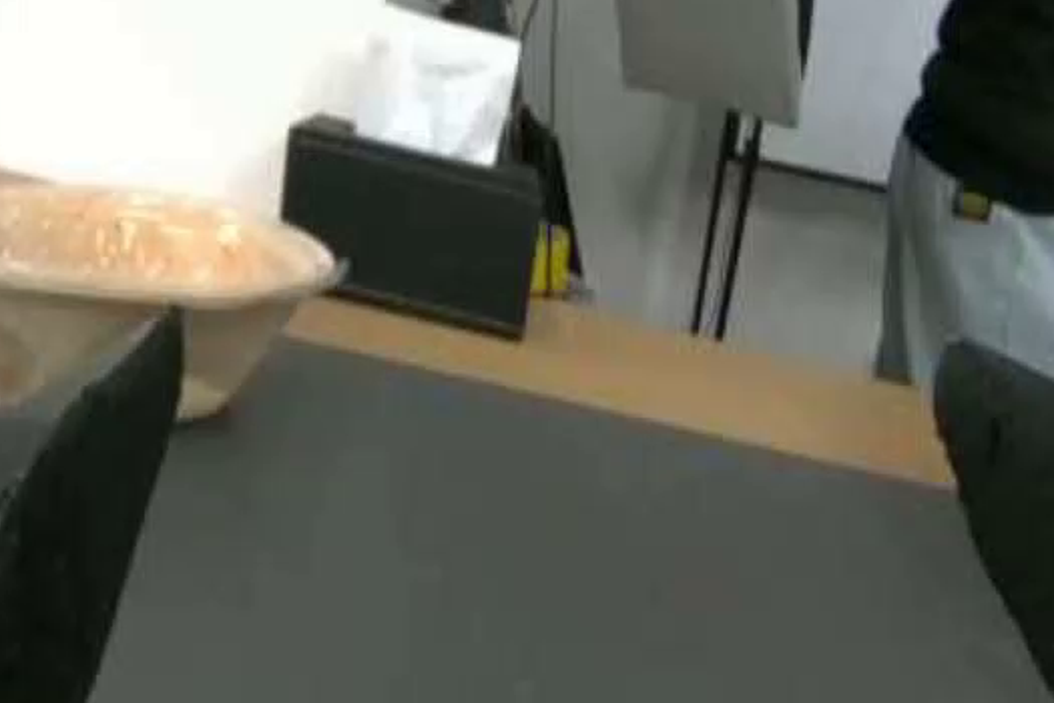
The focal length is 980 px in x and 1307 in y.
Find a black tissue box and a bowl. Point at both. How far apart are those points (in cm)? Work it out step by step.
Black tissue box: at (432, 231), depth ≈ 74.1 cm
Bowl: at (51, 272), depth ≈ 39.8 cm
Offset across the image ≈ 14.8 cm
Depth offset = 74.1 − 39.8 = 34.3 cm
Distance = √(offset across the image² + depth offset²) = √(14.8² + 34.3²) = 37.4 cm
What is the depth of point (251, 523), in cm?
42.1
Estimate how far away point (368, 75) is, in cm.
79.3
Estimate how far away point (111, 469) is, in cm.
11.0
